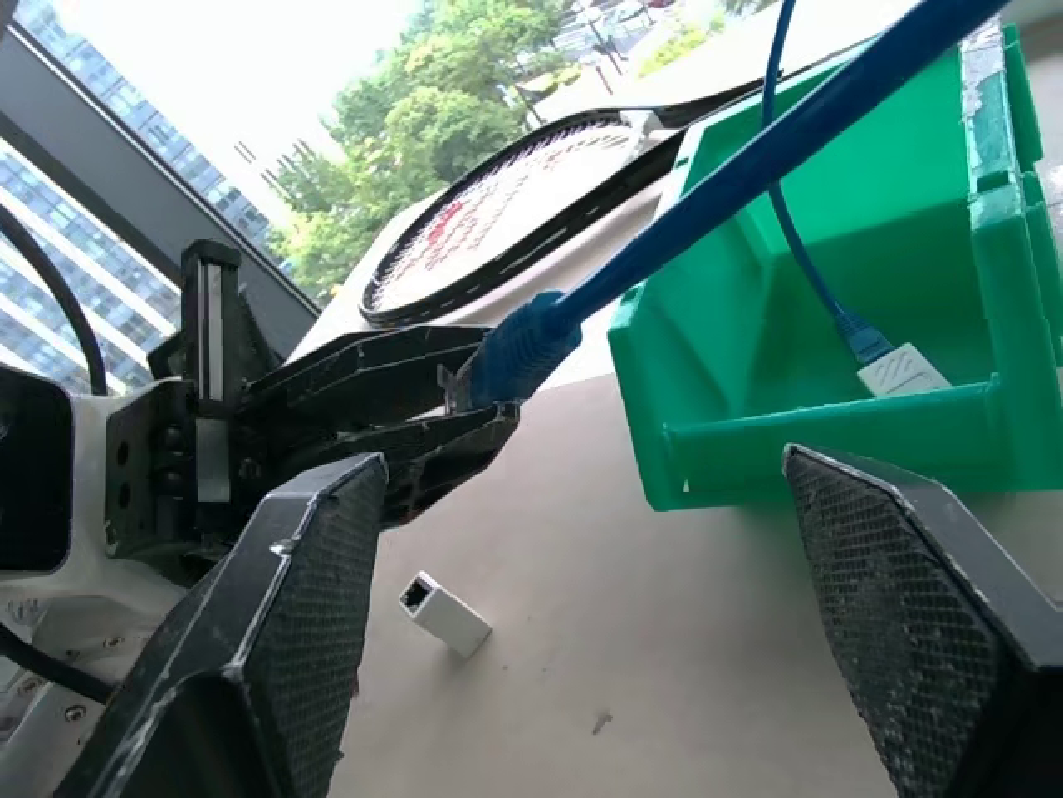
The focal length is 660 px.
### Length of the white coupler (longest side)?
around 39 mm

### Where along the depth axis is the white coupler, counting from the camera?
around 258 mm

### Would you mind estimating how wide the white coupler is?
around 17 mm

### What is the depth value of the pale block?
around 202 mm

